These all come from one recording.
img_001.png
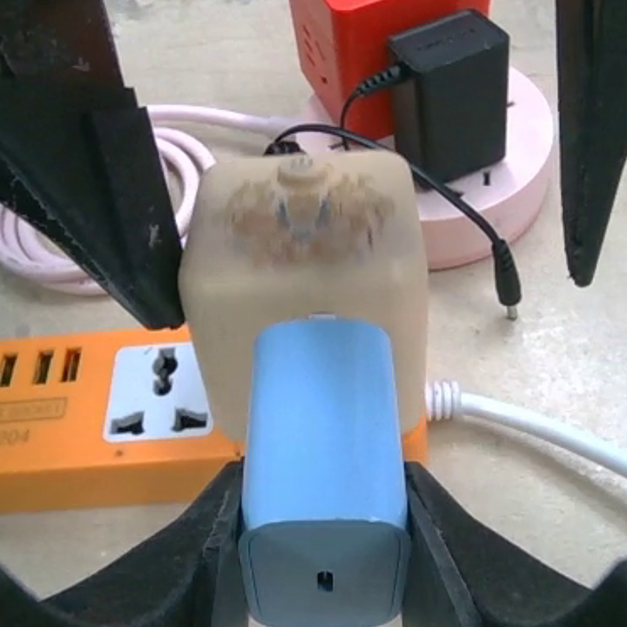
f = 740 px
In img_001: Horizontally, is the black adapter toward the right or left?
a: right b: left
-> a
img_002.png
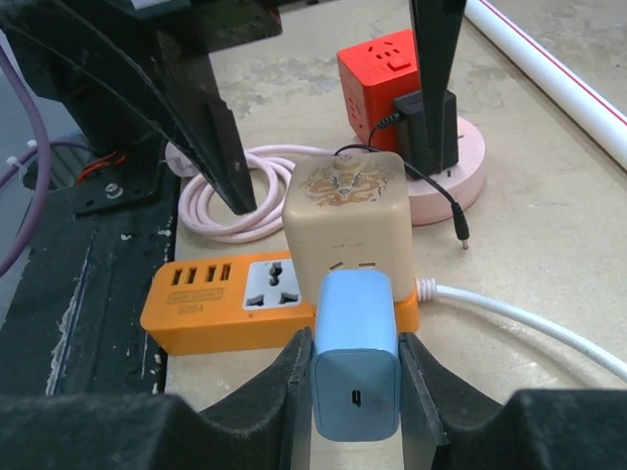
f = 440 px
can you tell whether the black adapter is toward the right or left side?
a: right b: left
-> a
